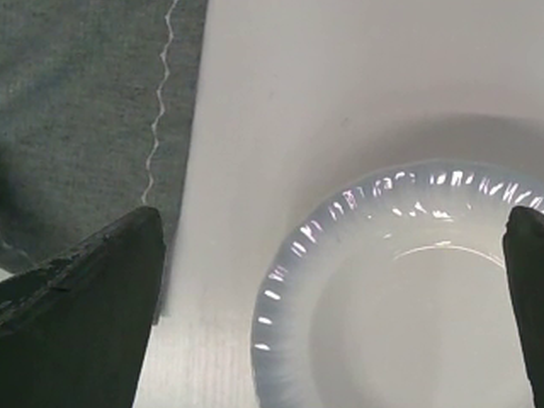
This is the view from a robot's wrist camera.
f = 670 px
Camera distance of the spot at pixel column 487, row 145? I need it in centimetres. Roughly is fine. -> 37 centimetres
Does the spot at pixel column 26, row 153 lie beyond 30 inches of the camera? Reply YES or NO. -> NO
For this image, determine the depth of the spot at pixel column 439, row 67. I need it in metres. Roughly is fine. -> 0.37 metres
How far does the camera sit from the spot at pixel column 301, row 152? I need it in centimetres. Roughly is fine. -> 39 centimetres
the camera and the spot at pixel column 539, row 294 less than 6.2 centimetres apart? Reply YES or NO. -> NO
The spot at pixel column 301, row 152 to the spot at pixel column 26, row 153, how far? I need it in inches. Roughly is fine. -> 7 inches
